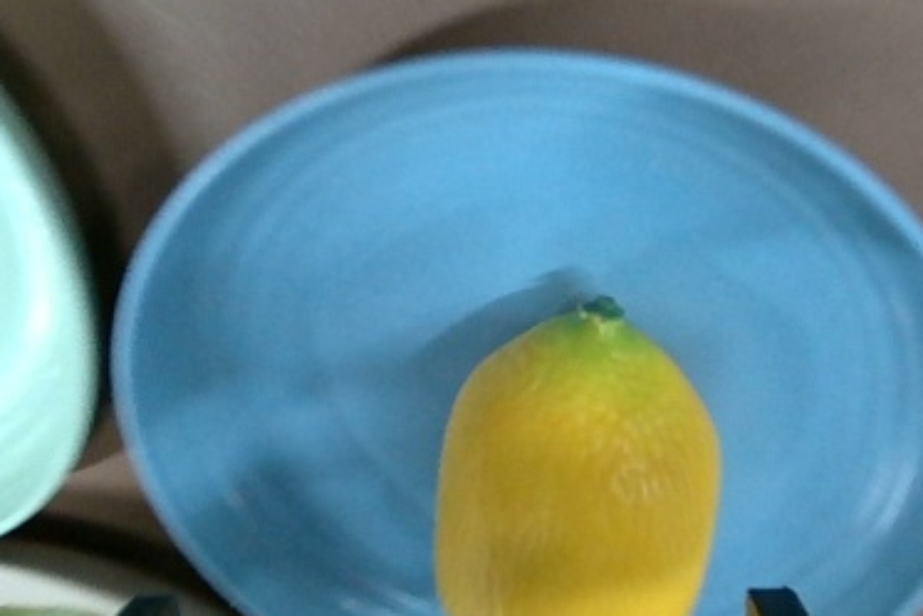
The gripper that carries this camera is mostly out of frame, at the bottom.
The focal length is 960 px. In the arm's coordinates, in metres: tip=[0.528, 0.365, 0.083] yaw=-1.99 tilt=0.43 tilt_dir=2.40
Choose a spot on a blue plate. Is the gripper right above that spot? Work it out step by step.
Blue plate: at (355, 280)
Where the gripper would land: (498, 474)
Offset right in the picture: about -0.045 m
Offset up in the picture: about 0.010 m
Picture right, in the arm's axes = (cos(yaw), sin(yaw)) = (cos(-1.99), sin(-1.99)) = (-0.407, -0.913)
Picture up, in the arm's axes = (-sin(yaw), cos(yaw)) = (0.913, -0.407)
Move = offset right * picture right + offset up * picture up = -0.045 * (-0.407, -0.913) + 0.010 * (0.913, -0.407) = (0.027, 0.037) m
Goal = tip + move = (0.528, 0.365) + (0.027, 0.037) = (0.555, 0.402) m
Distance to move = sqrt(0.027^2 + 0.037^2) = 0.046 m
Lined up (within 0.02 m)? 0.046 >= 0.02, so no
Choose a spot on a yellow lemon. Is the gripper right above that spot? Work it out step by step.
Yellow lemon: at (575, 488)
Where the gripper would land: (498, 474)
Offset right in the picture: about 0.015 m
Offset up in the picture: about 0.000 m
Picture right, in the arm's axes = (cos(yaw), sin(yaw)) = (cos(-1.99), sin(-1.99)) = (-0.407, -0.913)
Picture up, in the arm's axes = (-sin(yaw), cos(yaw)) = (0.913, -0.407)
Move = offset right * picture right + offset up * picture up = 0.015 * (-0.407, -0.913) + 0.000 * (0.913, -0.407) = (-0.006, -0.014) m
Goal = tip + move = (0.528, 0.365) + (-0.006, -0.014) = (0.522, 0.351) m
Distance to move = sqrt((-0.006)^2 + (-0.014)^2) = 0.015 m
Lined up (within 0.02 m)? 0.015 < 0.02, so yes
